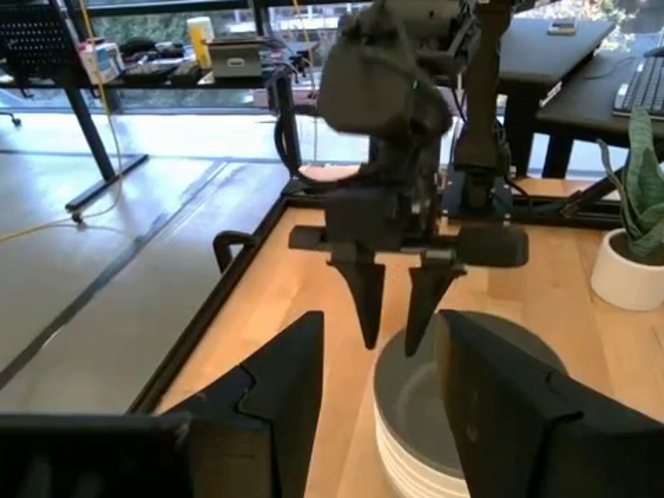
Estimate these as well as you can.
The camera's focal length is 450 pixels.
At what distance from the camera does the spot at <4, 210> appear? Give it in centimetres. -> 292.7 cm
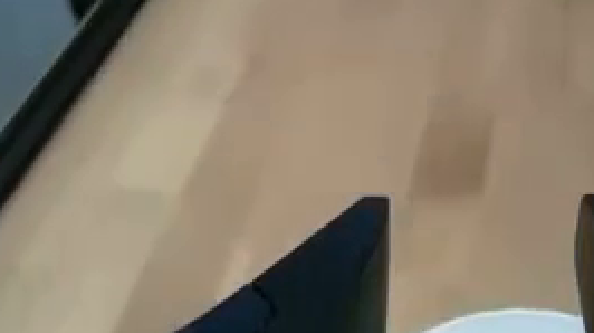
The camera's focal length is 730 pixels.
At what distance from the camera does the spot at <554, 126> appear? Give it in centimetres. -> 49.7 cm
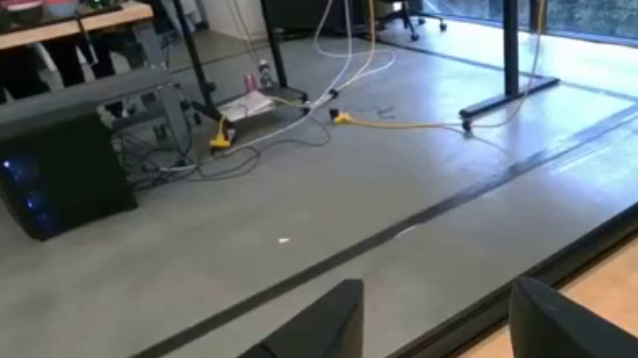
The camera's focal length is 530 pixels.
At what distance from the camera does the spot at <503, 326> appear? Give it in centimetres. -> 37.7 cm
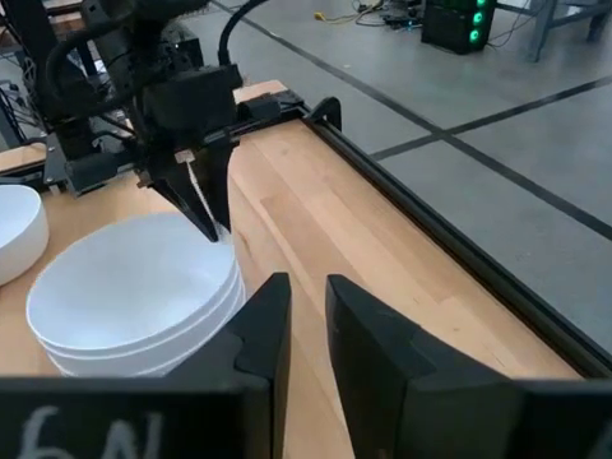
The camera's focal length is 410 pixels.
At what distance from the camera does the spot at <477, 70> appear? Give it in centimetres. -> 297.3 cm
